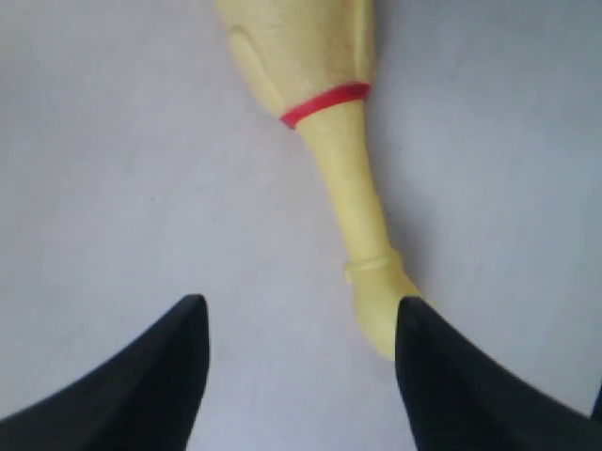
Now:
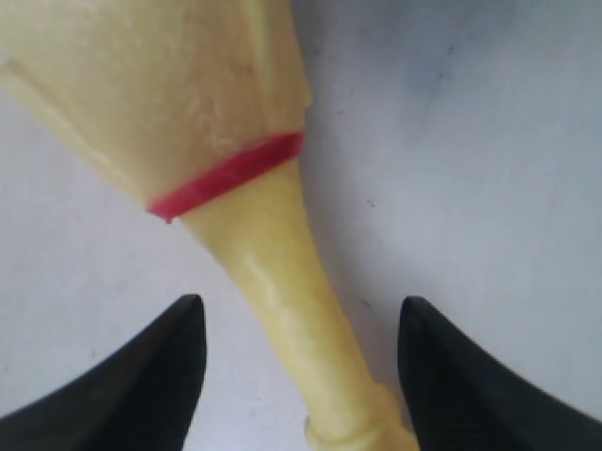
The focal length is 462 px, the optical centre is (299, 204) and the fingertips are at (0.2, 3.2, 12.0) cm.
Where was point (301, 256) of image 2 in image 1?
[359, 152]
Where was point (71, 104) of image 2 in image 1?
[264, 51]
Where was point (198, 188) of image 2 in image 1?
[313, 102]
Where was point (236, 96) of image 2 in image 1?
[343, 59]
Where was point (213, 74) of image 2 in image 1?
[334, 45]
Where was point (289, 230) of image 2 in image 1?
[355, 136]
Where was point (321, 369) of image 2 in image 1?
[360, 217]
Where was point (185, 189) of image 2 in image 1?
[307, 101]
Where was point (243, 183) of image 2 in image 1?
[337, 104]
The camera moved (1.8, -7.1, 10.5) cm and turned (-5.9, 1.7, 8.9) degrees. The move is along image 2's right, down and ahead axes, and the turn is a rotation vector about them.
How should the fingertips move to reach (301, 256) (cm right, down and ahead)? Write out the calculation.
In image 1: (359, 152)
Lens distortion: small
Without the rotation = (359, 152) rotated by (5.9, -1.7, -8.9) degrees = (333, 96)
Parallax in y = 96 − 256 = -160 px
Pixels from centre = 96 − 204 = -108 px
Depth = (focal length × move down − pixels from centre × move ahead) ÷ parallax = (462 × (-7.1) − (-108) × 10.5) ÷ (-160) = (-3280.2 − (-1134)) ÷ (-160) = -2146.2 ÷ (-160) = 13.4 cm
Right of the camera = (x − centre x) × depth ÷ focal length = (301 − 299) × 13.4 ÷ 462 = 0.1 cm
Down from the camera = (y − centre y) × depth ÷ focal length = (256 − 204) × 13.4 ÷ 462 = 1.5 cm
From the fingertips = (right, down, depth) − fingertips = (0.1, 1.5, 13.4) − (0.2, 3.2, 12.0) = (-0.1, -1.7, 1.4) cm
Between the fingers? no
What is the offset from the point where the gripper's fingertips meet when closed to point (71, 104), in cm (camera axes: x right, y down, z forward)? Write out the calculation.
In image 1: (264, 51)
Lens distortion: small
Without the rotation = (264, 51) rotated by (5.9, -1.7, -8.9) degrees = (220, 4)
Parallax in x = 220 − 71 = 149 px
Pixels from centre = 220 − 299 = -79 px
Depth = (focal length × move right − pixels from centre × move ahead) ÷ parallax = (462 × 1.8 − (-79) × 10.5) ÷ 149 = (831.6 − (-829.5)) ÷ 149 = 1661.1 ÷ 149 = 11.1 cm
Right of the camera = (x − centre x) × depth ÷ focal length = (71 − 299) × 11.1 ÷ 462 = -5.5 cm
Down from the camera = (y − centre y) × depth ÷ focal length = (104 − 204) × 11.1 ÷ 462 = -2.4 cm
From the fingertips = (right, down, depth) − fingertips = (-5.5, -2.4, 11.1) − (0.2, 3.2, 12.0) = (-5.7, -5.6, -0.9) cm
Between the fingers? no
